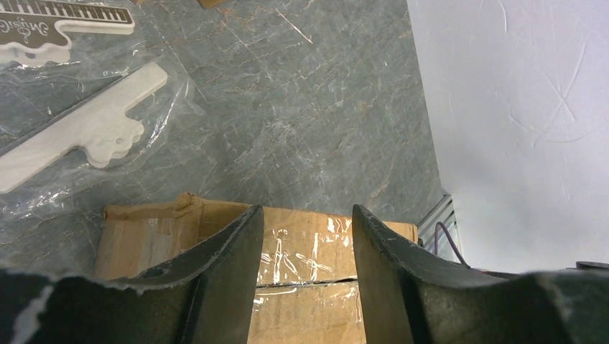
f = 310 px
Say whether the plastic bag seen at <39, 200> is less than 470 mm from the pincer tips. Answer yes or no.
Yes.
